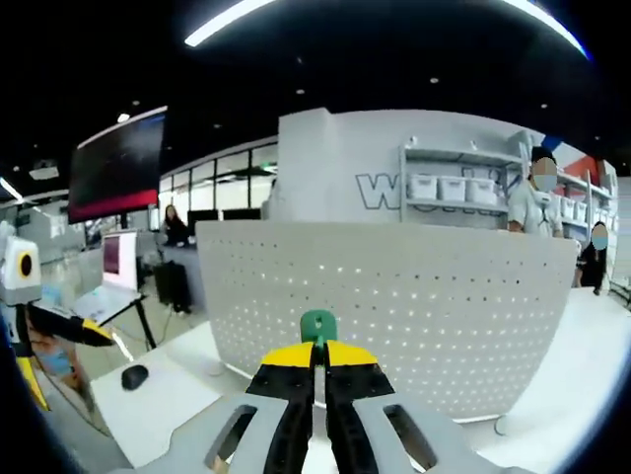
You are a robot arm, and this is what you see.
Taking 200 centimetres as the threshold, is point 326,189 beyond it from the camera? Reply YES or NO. YES
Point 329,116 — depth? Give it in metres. 2.539 metres
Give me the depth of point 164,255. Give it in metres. 2.382 metres
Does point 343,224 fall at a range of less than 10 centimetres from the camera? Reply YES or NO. NO
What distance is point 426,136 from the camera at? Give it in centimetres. 218.5 centimetres
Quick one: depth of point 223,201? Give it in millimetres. 4211 millimetres
